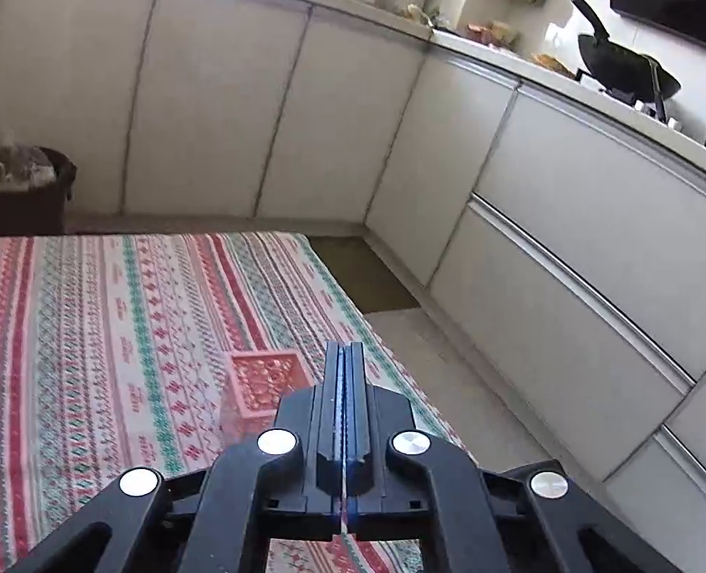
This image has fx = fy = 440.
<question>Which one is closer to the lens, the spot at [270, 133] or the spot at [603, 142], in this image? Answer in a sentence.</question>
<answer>The spot at [603, 142] is nearer.</answer>
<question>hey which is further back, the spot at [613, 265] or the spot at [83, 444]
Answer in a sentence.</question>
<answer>That would be the spot at [613, 265].</answer>
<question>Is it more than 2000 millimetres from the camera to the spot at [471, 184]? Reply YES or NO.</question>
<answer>NO</answer>
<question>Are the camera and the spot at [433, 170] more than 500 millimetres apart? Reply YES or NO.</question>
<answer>YES</answer>
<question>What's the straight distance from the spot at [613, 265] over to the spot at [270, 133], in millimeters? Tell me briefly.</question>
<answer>Just about 912 millimetres.</answer>
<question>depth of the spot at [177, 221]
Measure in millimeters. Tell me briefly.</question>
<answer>Depth: 1152 millimetres.</answer>
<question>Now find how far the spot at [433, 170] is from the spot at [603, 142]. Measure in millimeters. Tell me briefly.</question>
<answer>Best guess: 524 millimetres.</answer>
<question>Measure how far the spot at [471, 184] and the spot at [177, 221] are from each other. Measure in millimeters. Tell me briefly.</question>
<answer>Just about 810 millimetres.</answer>
